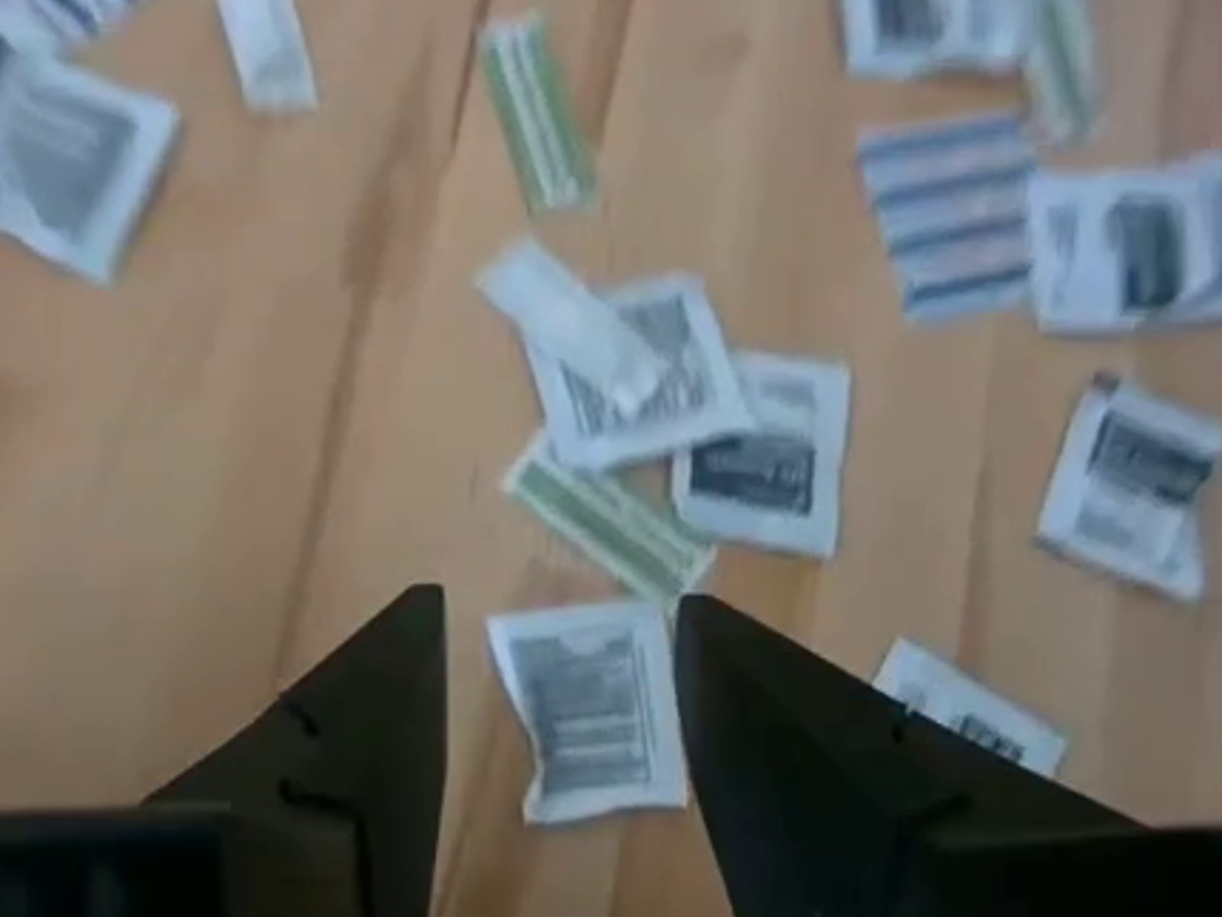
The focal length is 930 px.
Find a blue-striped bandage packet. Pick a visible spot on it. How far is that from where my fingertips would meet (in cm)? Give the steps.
Where the fingertips would meet: pixel (574, 630), depth ≈ 11.0 cm
Blue-striped bandage packet: pixel (947, 172), depth ≈ 28.7 cm
Ahead = object depth - fingertip depth = 28.7 - 11.0 = 17.7 cm
Right of the fingertips ≈ 13.3 cm
Down from the fingertips ≈ -11.2 cm
Distance = √(ahead² + right² + down²) = √(17.7² + 13.3² + (-11.2)²) = 24.8 cm
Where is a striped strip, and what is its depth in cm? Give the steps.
Location: (528, 89)
Edge pixels: (501, 126), (569, 104)
Apparent size = √((569 - 501)² + (126 - 104)²) = 71 px
Actual size ≈ 2.2 cm
Distance = focal length × actual size / apparent size = 930 × 2.2 / 71 = 28.8 cm
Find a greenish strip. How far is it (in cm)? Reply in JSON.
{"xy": [542, 488], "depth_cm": 25.8}
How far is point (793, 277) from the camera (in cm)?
27.6
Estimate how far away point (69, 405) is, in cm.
25.0
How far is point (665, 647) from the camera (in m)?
0.253
